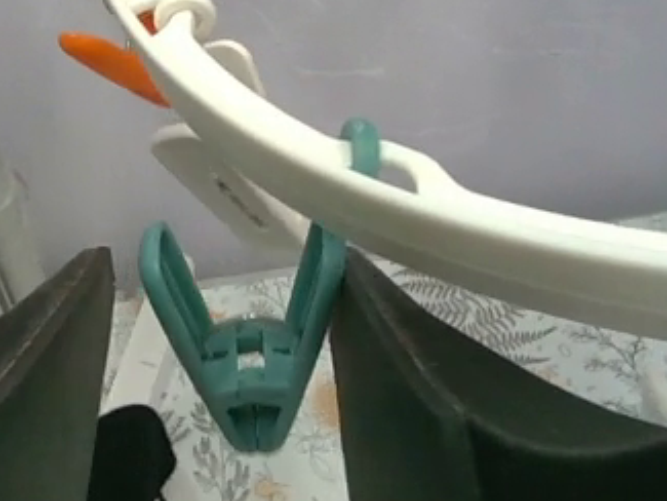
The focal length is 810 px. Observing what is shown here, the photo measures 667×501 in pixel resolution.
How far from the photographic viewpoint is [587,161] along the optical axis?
2.088 feet

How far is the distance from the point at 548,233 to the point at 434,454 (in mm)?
32

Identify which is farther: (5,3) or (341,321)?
(5,3)

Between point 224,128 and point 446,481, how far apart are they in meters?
0.062

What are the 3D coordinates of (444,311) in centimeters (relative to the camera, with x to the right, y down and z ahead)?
(7.5, 4.1, 58.5)

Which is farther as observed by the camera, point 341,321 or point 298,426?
point 298,426

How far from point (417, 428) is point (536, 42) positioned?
515mm

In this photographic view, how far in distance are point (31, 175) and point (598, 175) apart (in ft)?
1.418

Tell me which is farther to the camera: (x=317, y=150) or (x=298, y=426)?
(x=298, y=426)

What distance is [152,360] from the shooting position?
546 mm

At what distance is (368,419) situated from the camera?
0.376ft

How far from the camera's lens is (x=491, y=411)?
79 millimetres

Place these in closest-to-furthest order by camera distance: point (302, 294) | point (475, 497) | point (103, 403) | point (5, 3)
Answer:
point (475, 497) → point (302, 294) → point (5, 3) → point (103, 403)

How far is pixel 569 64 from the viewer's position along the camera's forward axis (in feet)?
1.888

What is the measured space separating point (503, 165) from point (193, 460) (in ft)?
1.020

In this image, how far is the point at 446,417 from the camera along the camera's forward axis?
0.254 ft

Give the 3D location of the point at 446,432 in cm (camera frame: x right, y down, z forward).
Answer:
(1.0, 1.6, 7.5)

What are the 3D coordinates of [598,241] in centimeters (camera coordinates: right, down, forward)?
(3.0, -0.1, 9.7)

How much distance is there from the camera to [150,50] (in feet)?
0.414

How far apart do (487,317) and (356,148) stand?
48.1cm

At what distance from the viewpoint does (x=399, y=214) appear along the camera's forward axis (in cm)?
10.4

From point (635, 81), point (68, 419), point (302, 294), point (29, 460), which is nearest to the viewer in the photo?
point (29, 460)

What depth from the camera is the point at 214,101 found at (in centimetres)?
11.8
